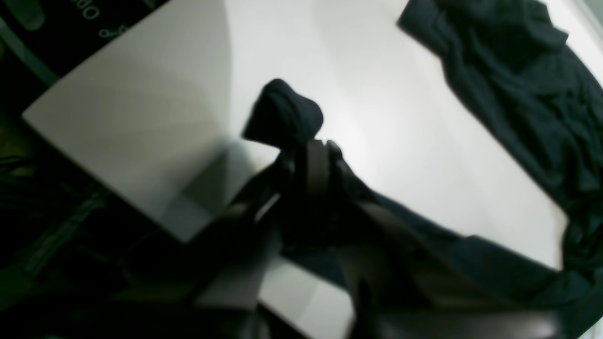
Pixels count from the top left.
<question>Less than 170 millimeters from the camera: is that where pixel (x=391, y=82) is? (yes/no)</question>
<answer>No</answer>
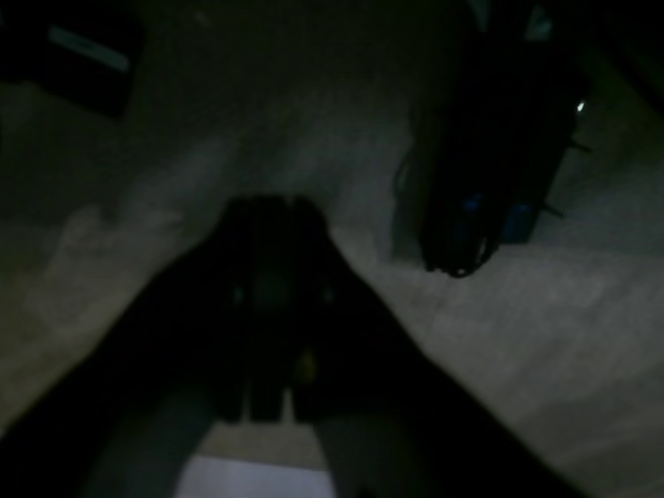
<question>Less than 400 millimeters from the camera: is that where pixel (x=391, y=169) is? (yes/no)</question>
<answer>No</answer>
